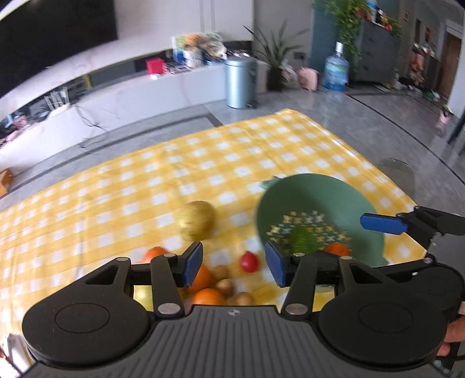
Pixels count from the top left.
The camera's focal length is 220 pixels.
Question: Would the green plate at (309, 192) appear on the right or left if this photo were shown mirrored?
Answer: Left

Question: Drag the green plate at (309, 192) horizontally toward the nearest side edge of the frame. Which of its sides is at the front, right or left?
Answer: Right

